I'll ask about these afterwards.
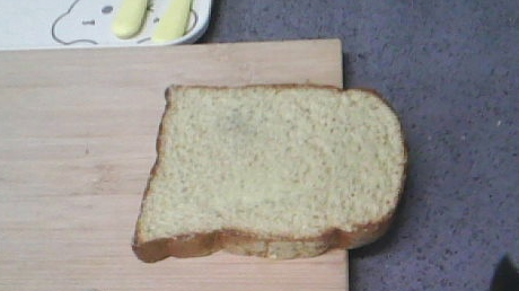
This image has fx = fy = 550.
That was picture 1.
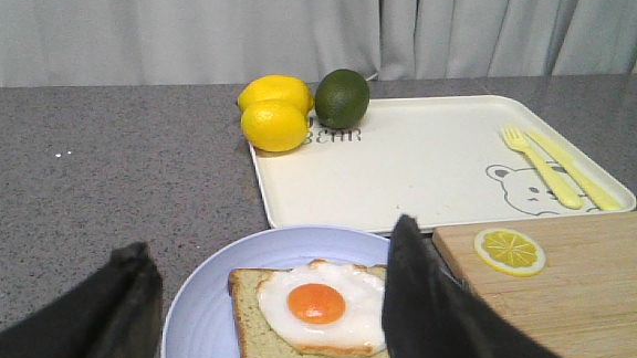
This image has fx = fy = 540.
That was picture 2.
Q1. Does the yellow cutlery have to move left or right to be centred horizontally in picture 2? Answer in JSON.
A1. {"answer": "left"}

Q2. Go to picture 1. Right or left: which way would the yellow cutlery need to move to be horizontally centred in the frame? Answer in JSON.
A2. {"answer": "right"}

